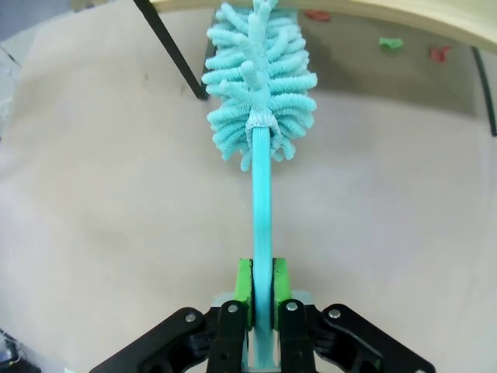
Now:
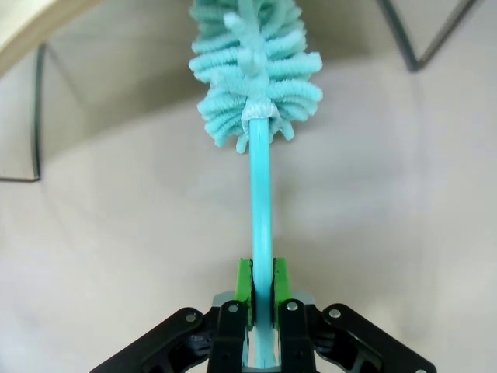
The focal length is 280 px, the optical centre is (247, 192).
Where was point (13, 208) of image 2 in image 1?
[144, 115]
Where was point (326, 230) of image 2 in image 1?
[442, 209]
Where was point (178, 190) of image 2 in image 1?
[359, 153]
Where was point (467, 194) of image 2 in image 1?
out of view
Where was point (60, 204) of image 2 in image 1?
hidden
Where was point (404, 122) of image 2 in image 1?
[486, 161]
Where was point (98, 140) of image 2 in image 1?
hidden
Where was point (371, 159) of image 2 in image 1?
[469, 176]
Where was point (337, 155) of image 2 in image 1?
[454, 166]
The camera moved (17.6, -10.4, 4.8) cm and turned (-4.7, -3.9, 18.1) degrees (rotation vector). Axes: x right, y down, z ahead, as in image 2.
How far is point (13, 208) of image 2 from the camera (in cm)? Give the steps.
In image 1: (144, 115)
Lens distortion: too large to triangulate
Depth by eye ≈ 28.1 cm
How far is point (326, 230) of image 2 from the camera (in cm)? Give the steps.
In image 1: (442, 209)
Lens distortion: too large to triangulate
Depth by eye ≈ 20.5 cm
